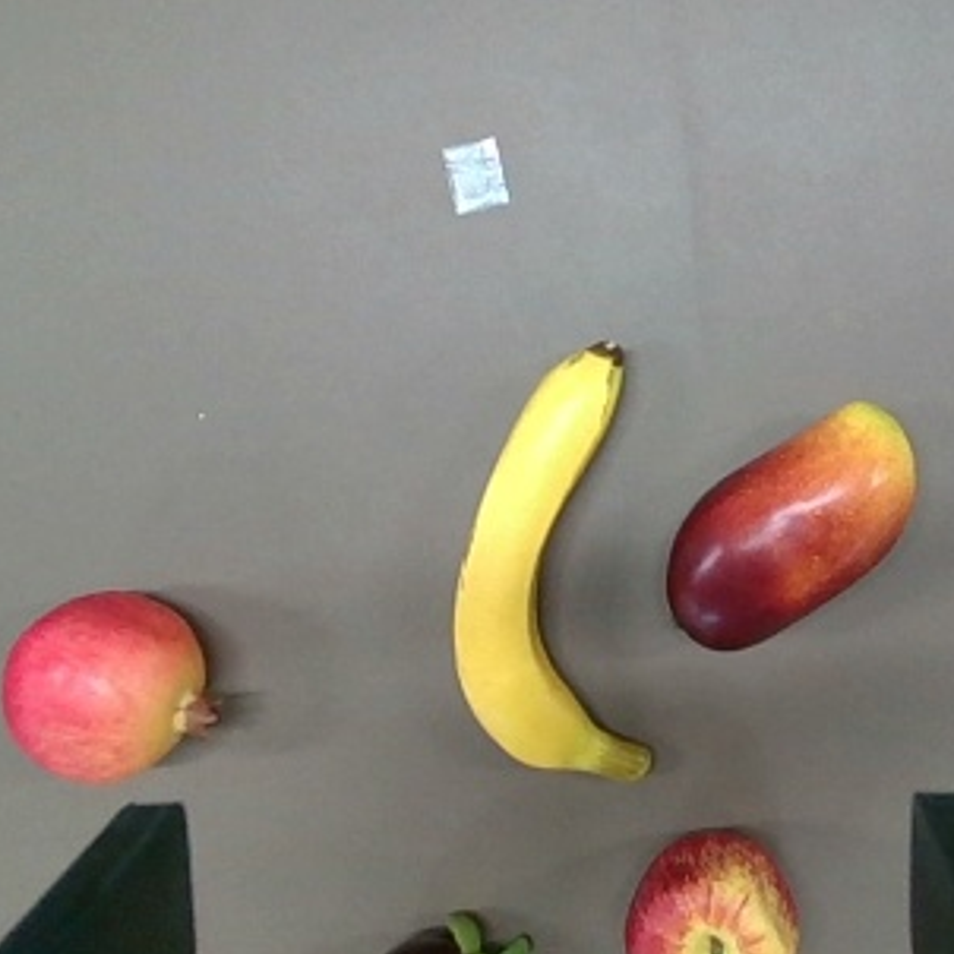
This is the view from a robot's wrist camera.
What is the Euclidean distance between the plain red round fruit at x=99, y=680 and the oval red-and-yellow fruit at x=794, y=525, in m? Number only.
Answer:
0.285
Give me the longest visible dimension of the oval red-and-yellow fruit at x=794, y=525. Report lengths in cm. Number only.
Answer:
11.6
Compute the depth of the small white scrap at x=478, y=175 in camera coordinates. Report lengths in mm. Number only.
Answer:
535
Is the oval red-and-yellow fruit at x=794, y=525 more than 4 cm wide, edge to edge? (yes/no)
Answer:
Yes
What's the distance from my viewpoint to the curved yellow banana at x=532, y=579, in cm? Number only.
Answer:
51.3
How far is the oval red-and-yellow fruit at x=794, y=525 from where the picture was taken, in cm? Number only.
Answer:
48.4
